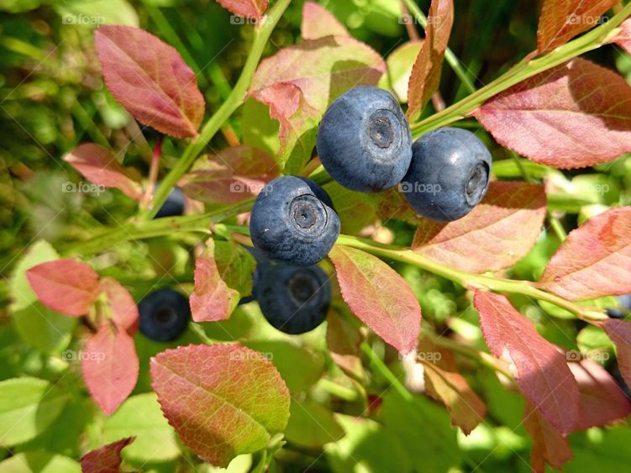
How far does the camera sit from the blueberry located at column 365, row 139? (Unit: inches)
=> 2.7
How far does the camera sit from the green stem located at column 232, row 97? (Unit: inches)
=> 3.3
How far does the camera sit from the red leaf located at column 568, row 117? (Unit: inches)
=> 3.0
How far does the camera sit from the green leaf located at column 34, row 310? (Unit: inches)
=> 3.8
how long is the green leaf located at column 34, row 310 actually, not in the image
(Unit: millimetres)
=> 11
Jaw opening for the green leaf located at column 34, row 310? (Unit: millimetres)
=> 7
